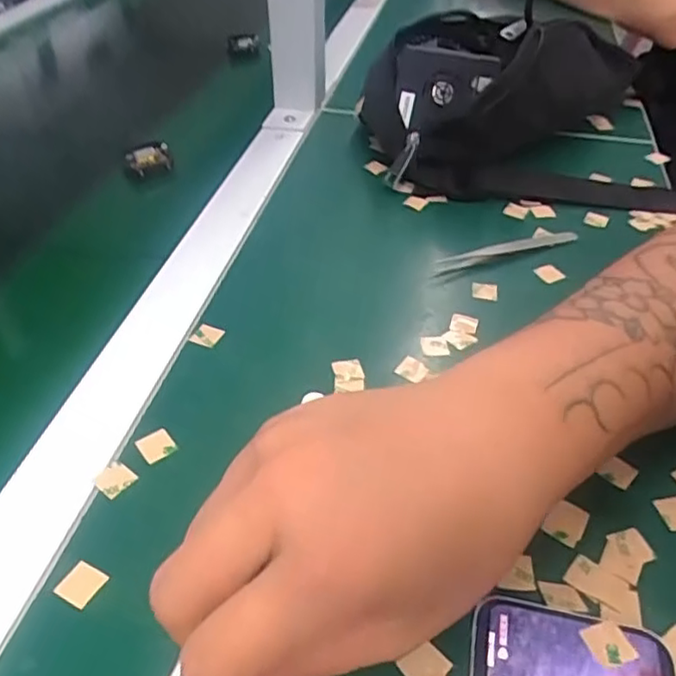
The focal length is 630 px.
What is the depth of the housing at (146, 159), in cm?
52.1
